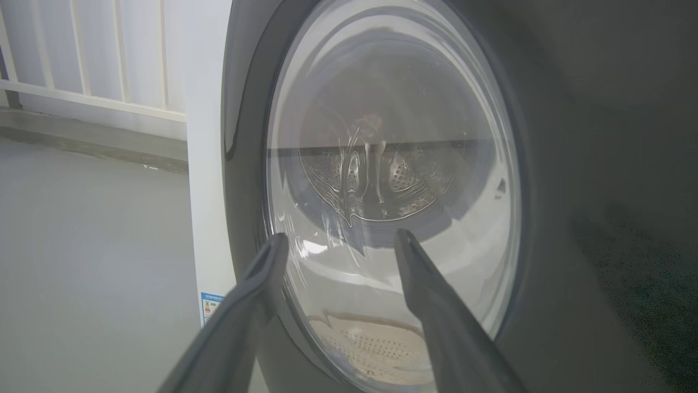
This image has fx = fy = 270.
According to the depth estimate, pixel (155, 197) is 101.0 cm from the camera.
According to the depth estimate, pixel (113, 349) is 50.5 cm from the camera.
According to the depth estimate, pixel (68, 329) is 51.5 cm from the camera.
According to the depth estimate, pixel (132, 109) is 118.2 cm from the camera.
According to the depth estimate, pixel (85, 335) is 51.3 cm from the camera.
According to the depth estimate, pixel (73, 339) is 50.1 cm from the camera.
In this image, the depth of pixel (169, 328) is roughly 56.9 cm.
